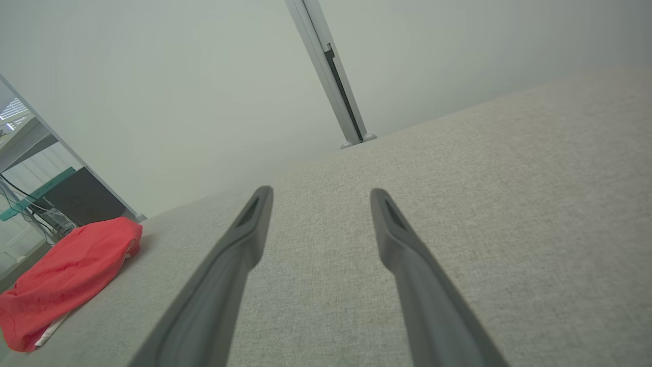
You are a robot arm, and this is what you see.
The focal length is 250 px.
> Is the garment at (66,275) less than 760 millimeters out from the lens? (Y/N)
Y.
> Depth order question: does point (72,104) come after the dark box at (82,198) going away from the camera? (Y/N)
N.
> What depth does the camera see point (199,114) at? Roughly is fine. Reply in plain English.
About 728 millimeters.
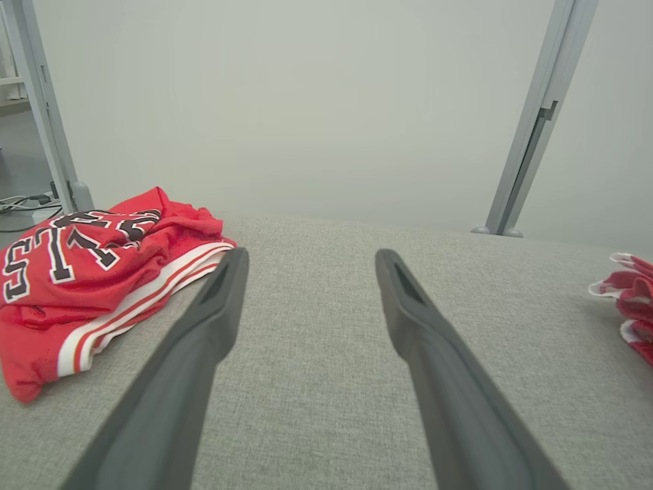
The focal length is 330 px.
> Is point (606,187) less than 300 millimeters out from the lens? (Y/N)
N.
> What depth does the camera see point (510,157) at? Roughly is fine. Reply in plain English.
About 632 millimeters.
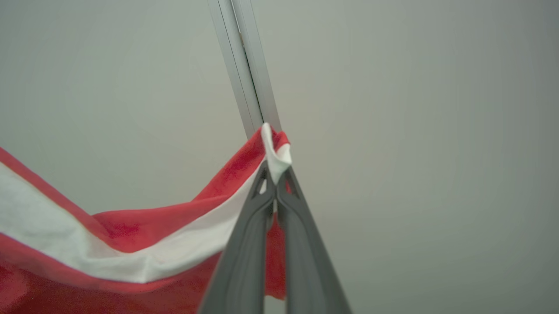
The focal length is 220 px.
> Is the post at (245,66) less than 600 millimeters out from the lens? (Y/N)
Y.
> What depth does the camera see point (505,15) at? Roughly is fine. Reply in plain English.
About 272 millimeters.
